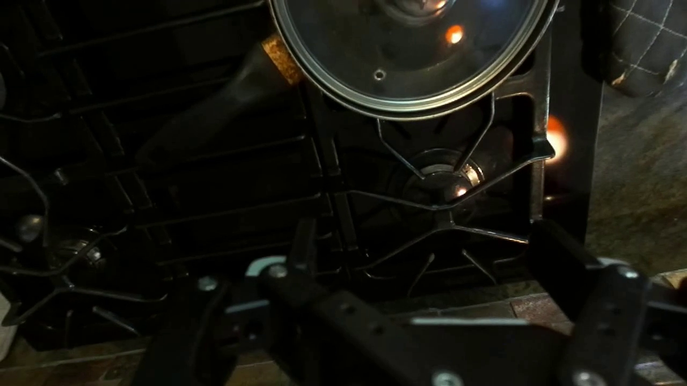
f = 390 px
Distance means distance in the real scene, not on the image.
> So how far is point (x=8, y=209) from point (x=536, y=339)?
approximately 576 millimeters
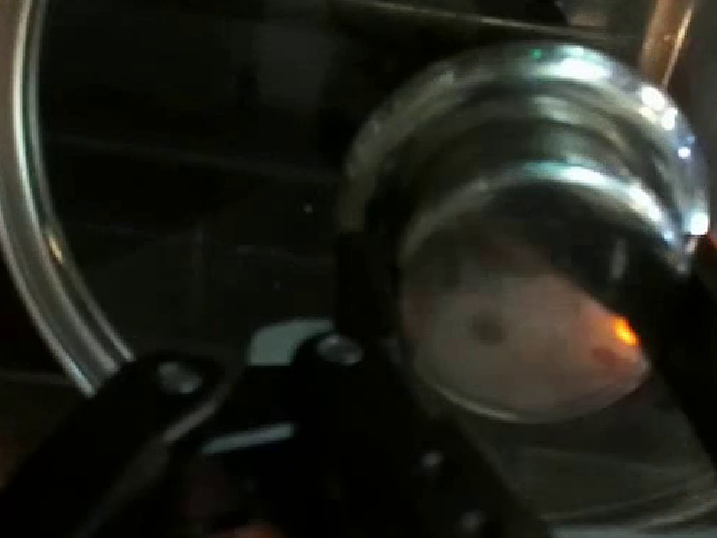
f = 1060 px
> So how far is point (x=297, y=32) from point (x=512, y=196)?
approximately 65 millimeters
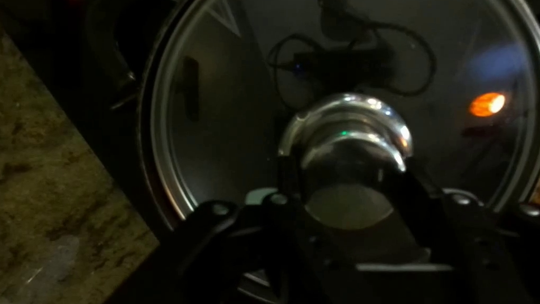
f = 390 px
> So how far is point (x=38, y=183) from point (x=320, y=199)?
approximately 274 millimeters
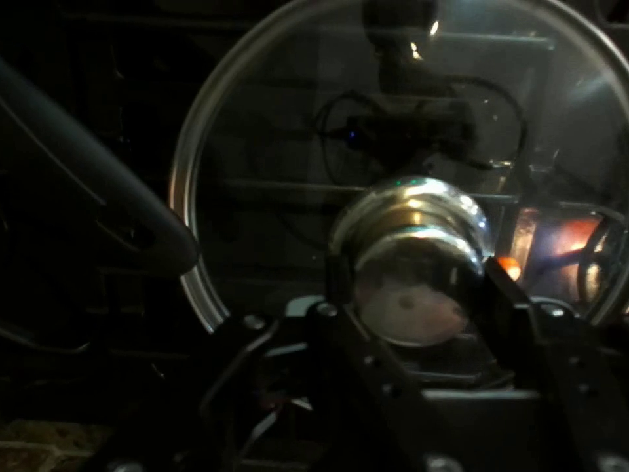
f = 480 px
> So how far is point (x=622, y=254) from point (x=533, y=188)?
approximately 48 millimeters
